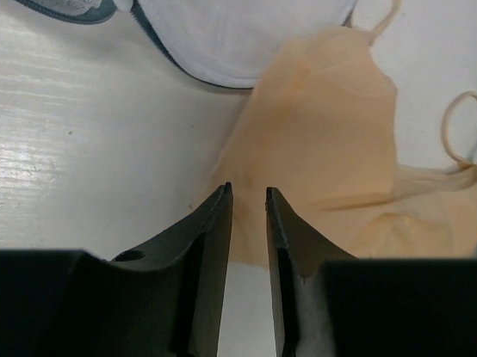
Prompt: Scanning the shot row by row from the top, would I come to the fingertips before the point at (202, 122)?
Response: No.

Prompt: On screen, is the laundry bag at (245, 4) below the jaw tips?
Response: No.

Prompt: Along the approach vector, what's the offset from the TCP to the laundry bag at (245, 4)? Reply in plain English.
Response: Along the gripper's pointing direction, the laundry bag at (245, 4) lies ahead of the fingertips by 11.0 centimeters.

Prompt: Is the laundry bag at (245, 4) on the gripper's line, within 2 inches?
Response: Yes.

